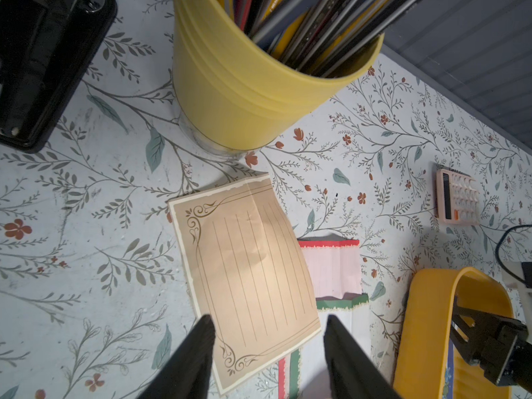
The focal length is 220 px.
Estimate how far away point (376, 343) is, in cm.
30.4
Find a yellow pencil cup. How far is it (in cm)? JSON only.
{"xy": [242, 87], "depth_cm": 11.3}
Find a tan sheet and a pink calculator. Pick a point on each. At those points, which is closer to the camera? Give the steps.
Tan sheet: at (249, 269), depth ≈ 23.2 cm
Pink calculator: at (456, 196), depth ≈ 38.8 cm
Comparison: 23.2 < 38.8
Closer: tan sheet
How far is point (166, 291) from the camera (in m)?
0.206
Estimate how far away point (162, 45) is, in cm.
22.4
